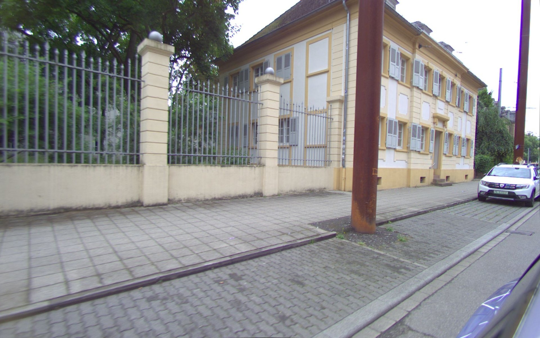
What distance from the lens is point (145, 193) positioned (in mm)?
6666

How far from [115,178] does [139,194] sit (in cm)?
65

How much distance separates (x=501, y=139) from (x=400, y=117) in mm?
20044

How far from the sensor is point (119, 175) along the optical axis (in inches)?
252

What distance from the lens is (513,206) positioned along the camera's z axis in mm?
10408

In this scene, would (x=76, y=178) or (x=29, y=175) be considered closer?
(x=29, y=175)

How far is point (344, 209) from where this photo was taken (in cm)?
761

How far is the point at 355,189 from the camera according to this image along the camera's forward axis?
5.88 meters

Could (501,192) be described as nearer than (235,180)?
No

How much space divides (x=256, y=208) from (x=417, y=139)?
1114 cm

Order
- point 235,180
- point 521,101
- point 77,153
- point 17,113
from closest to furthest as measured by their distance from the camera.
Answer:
1. point 17,113
2. point 77,153
3. point 235,180
4. point 521,101

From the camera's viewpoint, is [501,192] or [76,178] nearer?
[76,178]

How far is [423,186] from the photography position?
1488 centimetres

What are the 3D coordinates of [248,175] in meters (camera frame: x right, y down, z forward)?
(-0.56, 0.31, 8.75)

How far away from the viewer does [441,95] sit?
1711 cm

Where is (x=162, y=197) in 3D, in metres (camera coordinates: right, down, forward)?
(-2.57, 0.75, 6.91)

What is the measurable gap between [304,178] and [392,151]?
5478mm

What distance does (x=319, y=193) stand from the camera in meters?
10.2

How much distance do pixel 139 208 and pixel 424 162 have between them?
48.3ft

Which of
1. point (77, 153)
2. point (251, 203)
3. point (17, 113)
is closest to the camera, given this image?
point (17, 113)

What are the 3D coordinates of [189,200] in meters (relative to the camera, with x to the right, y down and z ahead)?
(-2.07, 0.90, 7.49)

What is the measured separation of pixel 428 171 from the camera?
51.4ft

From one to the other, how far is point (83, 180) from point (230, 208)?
3245mm
